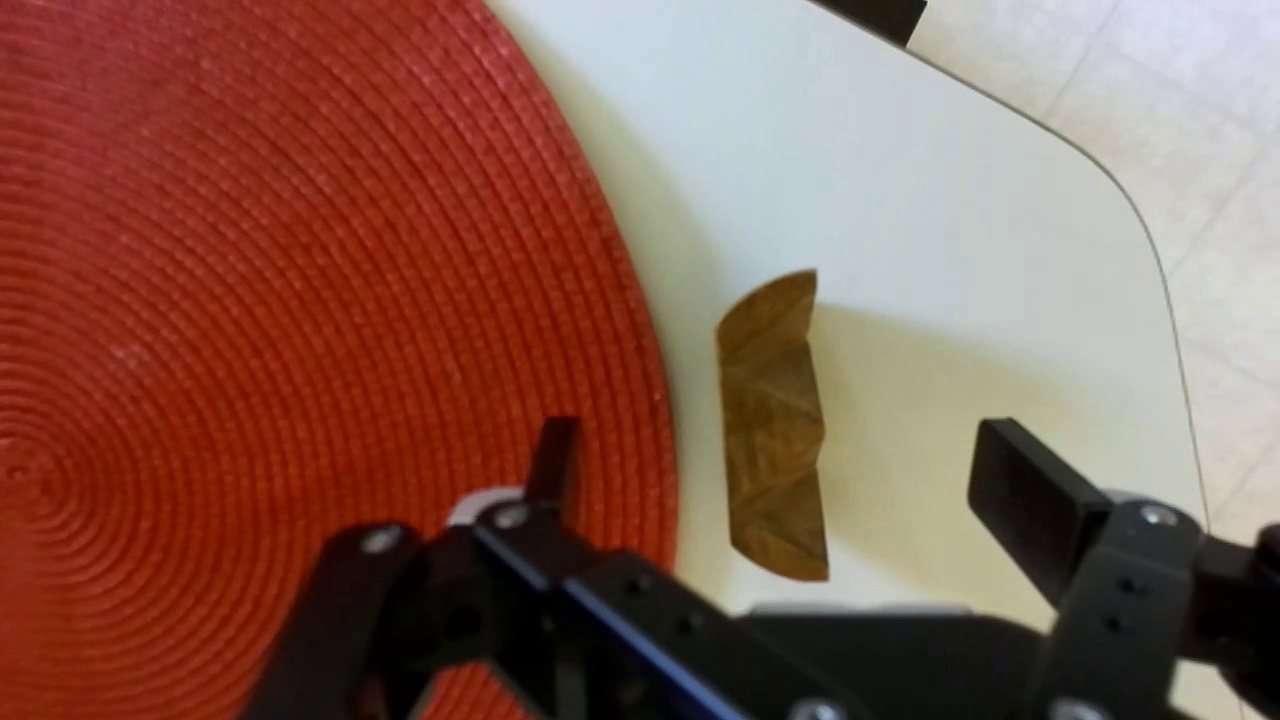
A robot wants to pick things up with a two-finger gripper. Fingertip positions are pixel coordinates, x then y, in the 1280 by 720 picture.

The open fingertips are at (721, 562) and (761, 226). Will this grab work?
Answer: Yes

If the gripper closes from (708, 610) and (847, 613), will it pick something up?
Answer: No

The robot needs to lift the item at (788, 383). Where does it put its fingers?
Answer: [[676, 420], [859, 405]]

